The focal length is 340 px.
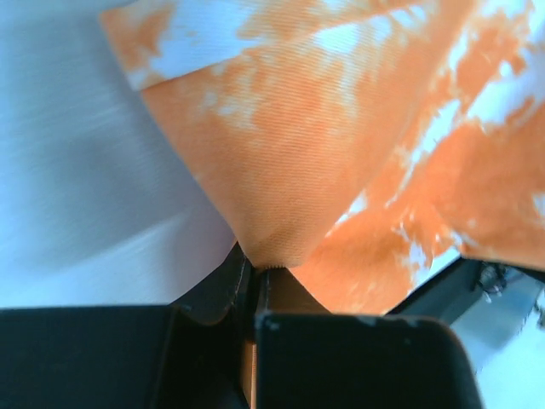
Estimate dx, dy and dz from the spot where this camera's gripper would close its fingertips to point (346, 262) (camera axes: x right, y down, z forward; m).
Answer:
(0.053, 0.017, 0.062)

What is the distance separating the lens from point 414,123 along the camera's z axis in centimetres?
20.1

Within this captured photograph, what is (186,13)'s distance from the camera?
10.9 cm

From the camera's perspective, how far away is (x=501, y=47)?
21.8 cm

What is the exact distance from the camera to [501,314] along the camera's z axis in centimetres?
70.0

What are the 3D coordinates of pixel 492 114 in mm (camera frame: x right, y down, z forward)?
(160, -68, 239)

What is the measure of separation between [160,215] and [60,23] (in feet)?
0.27

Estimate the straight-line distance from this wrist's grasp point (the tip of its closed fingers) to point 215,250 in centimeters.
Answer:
4.6

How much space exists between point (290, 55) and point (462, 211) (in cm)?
20.5

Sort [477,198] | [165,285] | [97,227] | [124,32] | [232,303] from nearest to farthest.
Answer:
1. [232,303]
2. [124,32]
3. [97,227]
4. [165,285]
5. [477,198]

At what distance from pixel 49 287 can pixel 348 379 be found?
0.15m

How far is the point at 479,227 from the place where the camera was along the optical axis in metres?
0.26

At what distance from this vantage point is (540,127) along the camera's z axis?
0.767 ft

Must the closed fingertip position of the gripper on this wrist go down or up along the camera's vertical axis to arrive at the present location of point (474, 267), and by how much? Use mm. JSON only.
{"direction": "down", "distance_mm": 66}

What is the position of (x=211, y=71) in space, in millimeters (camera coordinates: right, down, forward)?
(-21, -48, 117)

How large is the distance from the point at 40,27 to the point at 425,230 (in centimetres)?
25.2

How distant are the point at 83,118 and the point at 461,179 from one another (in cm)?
25.2

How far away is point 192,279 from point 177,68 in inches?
4.52

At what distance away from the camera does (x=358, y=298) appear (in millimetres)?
218

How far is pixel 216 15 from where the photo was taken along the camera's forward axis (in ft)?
0.37

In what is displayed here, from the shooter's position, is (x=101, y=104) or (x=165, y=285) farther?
(x=165, y=285)

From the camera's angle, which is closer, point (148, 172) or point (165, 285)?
point (148, 172)

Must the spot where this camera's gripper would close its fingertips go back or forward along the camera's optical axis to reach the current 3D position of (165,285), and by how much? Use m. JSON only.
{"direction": "forward", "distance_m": 0.029}

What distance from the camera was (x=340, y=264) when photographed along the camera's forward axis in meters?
0.21

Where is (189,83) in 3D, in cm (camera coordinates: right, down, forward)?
(-2.9, -4.4, 11.8)

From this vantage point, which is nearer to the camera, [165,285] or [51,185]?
[51,185]

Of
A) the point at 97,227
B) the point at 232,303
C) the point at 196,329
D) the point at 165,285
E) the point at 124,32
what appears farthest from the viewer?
the point at 165,285
